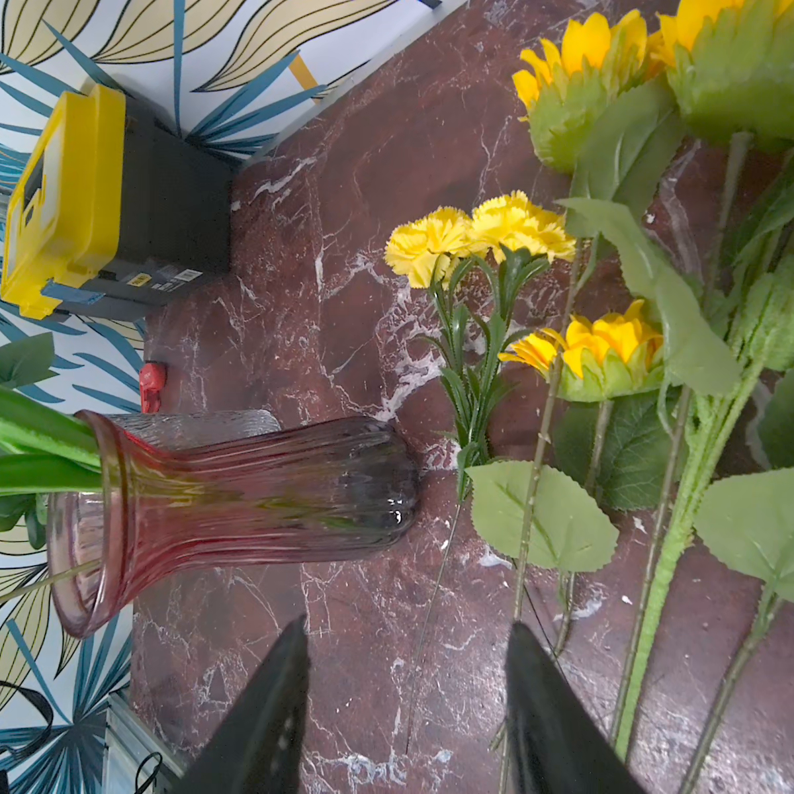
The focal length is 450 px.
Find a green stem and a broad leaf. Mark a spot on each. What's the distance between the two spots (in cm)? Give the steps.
Green stem: at (767, 607), depth ≈ 20.4 cm
Broad leaf: at (701, 365), depth ≈ 18.6 cm
Difference across the image ≈ 11.1 cm
Depth difference = 20.4 - 18.6 = 1.8 cm
Distance = √(difference across the image² + depth difference²) = √(11.1² + 1.8²) = 11.2 cm
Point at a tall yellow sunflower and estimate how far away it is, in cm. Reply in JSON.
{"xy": [573, 81], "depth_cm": 22.5}
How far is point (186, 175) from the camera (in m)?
0.534
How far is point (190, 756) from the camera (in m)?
0.565
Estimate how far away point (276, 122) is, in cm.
53.8
